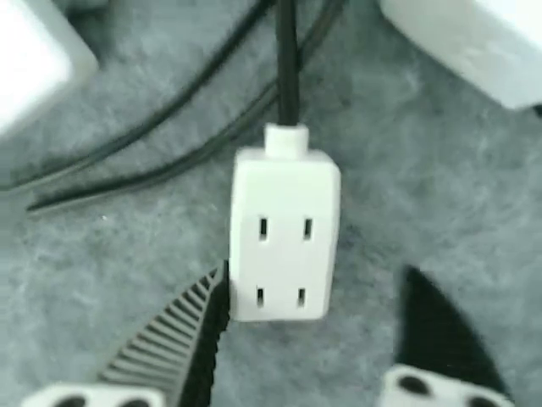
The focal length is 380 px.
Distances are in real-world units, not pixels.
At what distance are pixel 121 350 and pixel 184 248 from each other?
39mm

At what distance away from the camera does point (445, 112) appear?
97 millimetres

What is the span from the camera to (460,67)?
0.089 m

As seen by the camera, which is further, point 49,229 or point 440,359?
point 49,229

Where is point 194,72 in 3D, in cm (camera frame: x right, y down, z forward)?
(-1.7, -3.2, 9.5)

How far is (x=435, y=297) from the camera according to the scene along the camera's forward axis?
0.101 m

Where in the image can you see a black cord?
(287, 59)

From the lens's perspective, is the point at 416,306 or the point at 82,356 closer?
the point at 416,306

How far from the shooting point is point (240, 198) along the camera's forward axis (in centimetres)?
9.4

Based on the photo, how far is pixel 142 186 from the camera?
0.107m

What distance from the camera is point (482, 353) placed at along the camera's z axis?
82mm

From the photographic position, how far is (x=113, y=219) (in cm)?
11.4

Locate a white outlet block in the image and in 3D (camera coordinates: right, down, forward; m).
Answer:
(284, 233), at (0.005, 0.008, 0.097)

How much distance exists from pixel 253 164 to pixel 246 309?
0.041 m

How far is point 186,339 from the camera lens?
0.087m

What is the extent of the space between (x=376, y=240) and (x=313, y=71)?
5.2 cm

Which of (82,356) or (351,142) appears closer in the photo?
(351,142)

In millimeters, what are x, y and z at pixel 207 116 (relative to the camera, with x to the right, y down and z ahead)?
(-14, -22, 100)

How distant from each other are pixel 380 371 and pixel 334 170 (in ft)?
0.273
